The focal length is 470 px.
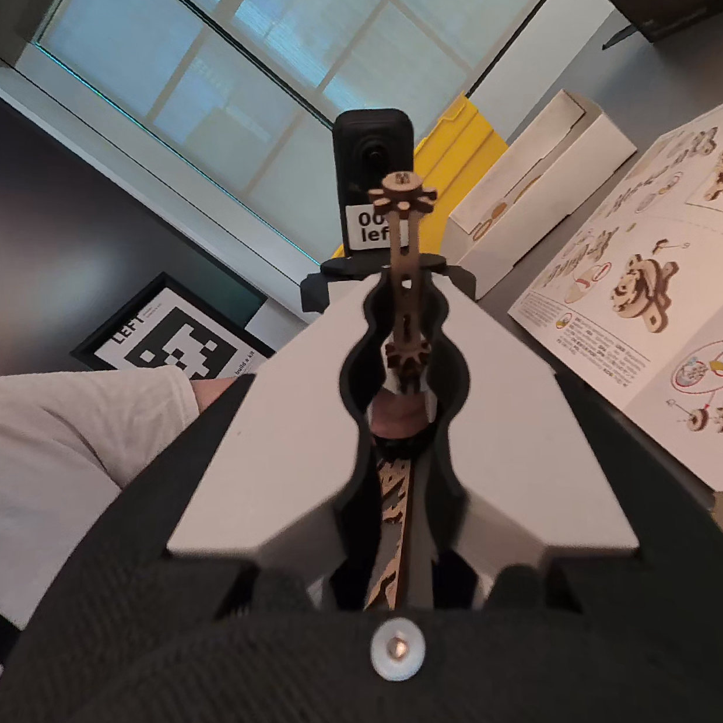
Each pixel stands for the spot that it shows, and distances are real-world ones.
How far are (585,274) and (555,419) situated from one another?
0.504 ft

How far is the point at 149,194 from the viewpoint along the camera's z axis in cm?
266.5

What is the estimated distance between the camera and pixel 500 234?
32.3cm

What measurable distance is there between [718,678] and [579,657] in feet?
0.053

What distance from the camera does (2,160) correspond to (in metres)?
1.464

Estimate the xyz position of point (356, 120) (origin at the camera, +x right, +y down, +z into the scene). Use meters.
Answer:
(-0.001, -0.131, 0.245)

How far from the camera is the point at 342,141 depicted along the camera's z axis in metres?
0.249

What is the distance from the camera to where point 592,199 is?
290 millimetres

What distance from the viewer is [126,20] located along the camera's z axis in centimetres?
263.1

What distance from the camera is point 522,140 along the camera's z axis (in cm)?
44.0

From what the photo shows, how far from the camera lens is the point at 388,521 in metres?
0.264

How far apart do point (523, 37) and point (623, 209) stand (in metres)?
2.945

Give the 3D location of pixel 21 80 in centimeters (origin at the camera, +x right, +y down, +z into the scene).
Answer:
(-181.6, -154.2, 263.1)

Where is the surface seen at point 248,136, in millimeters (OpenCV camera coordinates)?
(-658, -1381, 2822)

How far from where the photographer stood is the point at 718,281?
148 mm
